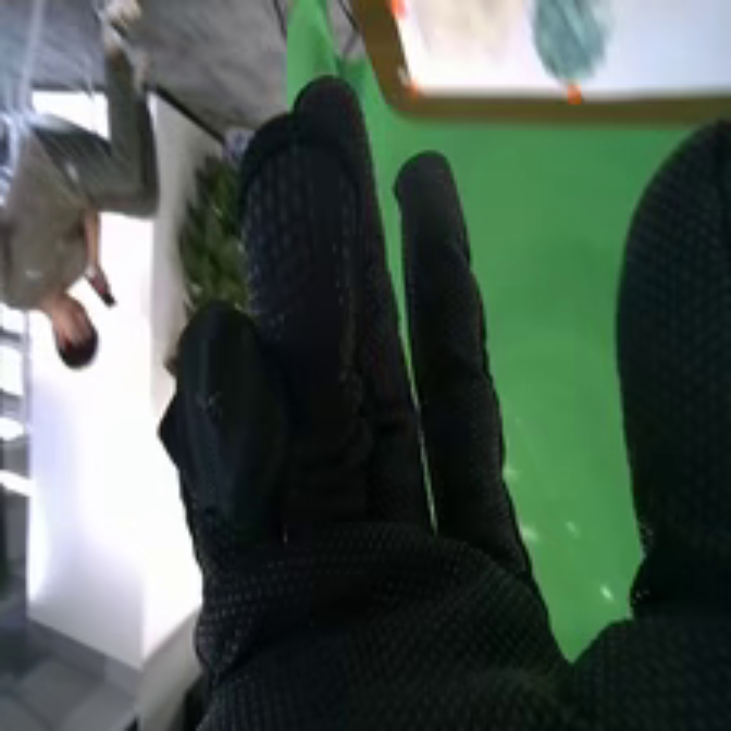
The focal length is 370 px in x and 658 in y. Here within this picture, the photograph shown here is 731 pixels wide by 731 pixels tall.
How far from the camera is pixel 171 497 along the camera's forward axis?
2709 mm

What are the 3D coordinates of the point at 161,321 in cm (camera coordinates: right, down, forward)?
(-146.4, -16.4, 258.8)

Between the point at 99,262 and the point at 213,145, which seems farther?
the point at 213,145

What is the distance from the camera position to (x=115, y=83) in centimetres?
197.8

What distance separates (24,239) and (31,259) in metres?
0.060

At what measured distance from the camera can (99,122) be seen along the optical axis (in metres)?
2.341

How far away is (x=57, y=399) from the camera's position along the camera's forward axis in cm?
262.4

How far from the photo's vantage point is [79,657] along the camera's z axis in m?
2.599

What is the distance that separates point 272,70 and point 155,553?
202.2 centimetres

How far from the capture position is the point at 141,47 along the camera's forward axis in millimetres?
2101

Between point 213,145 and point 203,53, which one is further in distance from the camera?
point 213,145

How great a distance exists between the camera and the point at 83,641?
261.2cm

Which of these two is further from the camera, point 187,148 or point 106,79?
point 187,148

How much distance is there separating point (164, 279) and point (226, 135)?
0.780 meters

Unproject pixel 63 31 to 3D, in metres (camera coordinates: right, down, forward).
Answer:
(-1.666, -1.019, 1.997)

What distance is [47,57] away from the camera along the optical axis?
7.140 ft

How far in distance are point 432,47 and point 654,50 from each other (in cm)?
16.0

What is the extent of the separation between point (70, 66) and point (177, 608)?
218.0 cm

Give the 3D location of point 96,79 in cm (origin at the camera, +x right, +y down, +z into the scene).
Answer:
(-173.3, -101.1, 232.1)

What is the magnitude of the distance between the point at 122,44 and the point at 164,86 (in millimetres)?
445

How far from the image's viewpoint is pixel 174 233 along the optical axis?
2647 mm
